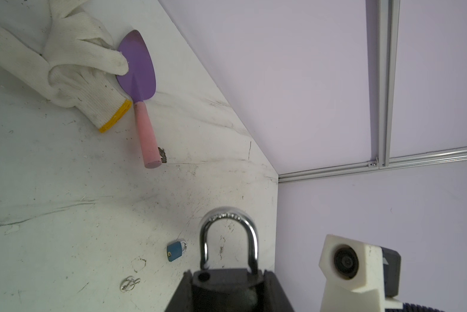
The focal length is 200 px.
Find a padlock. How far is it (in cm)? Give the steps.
Location: (226, 290)
Endpoints: (193, 277), (263, 276)
Apparent span = √((263 - 193)² + (277 - 276)²) = 70 px
Real span ≈ 3.1 cm
Depth = focal length · real span / apparent span = 200 · 3.1 / 70 = 8.9 cm
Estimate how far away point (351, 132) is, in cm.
65.8
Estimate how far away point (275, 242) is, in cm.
82.7
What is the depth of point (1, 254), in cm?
18.9
